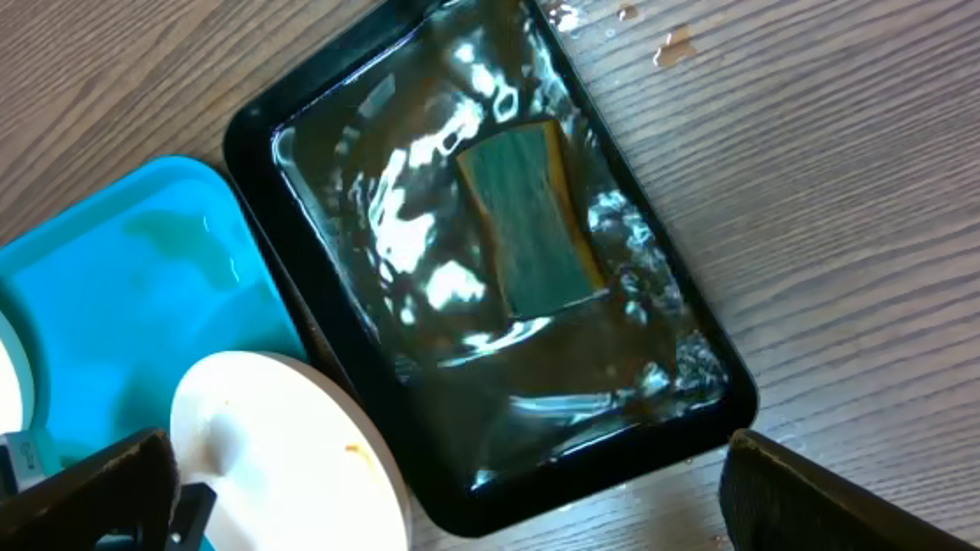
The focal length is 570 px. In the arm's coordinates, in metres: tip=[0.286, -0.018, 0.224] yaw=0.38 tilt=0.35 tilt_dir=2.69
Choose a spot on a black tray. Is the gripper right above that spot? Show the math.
Black tray: pixel (473, 513)
Going straight down, the gripper lands at: (548, 245)
Offset right in the image ≈ -0.040 m
Offset up in the image ≈ -0.168 m
Image right, in the arm's axes = (cos(yaw), sin(yaw)) = (cos(0.38), sin(0.38)) = (0.929, 0.371)
Image up, in the arm's axes = (-sin(yaw), cos(yaw)) = (-0.371, 0.929)
Move = offset right · image right + offset up · image up = -0.040 · (0.929, 0.371) + (-0.168) · (-0.371, 0.929) = (0.025, -0.171) m
Goal = tip + move = (0.286, -0.018) + (0.025, -0.171) = (0.311, -0.189) m
Distance to move = √(0.025² + (-0.171)²) = 0.173 m
Lined up (within 0.02 m)? 0.173 ≥ 0.02, so no
